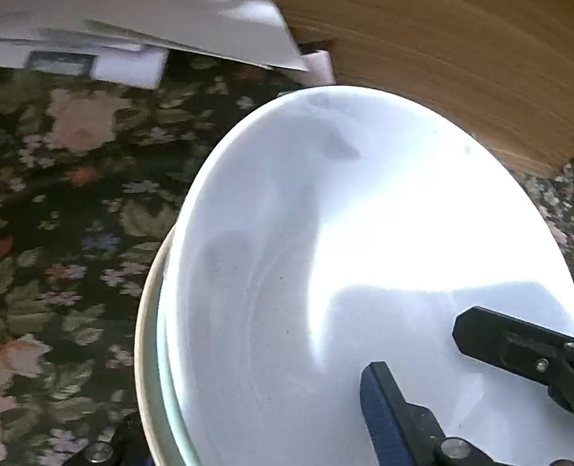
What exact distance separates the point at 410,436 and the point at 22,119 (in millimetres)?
300

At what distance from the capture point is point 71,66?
18.9 cm

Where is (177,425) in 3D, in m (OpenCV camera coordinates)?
(-0.021, 0.036, 0.066)

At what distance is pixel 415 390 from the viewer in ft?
0.403

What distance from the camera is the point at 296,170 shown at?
120mm

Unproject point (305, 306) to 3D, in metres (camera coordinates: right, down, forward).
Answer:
(0.006, 0.023, 0.122)

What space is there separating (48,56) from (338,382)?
9.03 inches

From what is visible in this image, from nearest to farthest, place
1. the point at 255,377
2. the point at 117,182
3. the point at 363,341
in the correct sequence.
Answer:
the point at 255,377 < the point at 363,341 < the point at 117,182

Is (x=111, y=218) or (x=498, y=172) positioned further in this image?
(x=111, y=218)

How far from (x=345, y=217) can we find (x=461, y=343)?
6.4 cm

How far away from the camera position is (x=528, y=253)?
133mm

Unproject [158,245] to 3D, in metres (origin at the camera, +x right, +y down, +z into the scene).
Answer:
(-0.088, 0.007, 0.261)

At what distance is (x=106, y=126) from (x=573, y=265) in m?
0.516

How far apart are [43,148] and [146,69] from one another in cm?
11.5

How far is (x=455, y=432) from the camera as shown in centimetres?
11.6

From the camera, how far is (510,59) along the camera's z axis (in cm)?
38.8

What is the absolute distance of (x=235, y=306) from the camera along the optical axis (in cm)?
10.5

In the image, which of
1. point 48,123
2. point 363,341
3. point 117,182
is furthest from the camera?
point 117,182

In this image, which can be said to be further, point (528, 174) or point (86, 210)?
point (528, 174)

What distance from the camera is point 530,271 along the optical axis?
0.132 meters

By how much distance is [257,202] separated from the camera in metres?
0.109

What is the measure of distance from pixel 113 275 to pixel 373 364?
18.3 centimetres

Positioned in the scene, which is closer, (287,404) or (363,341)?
(287,404)
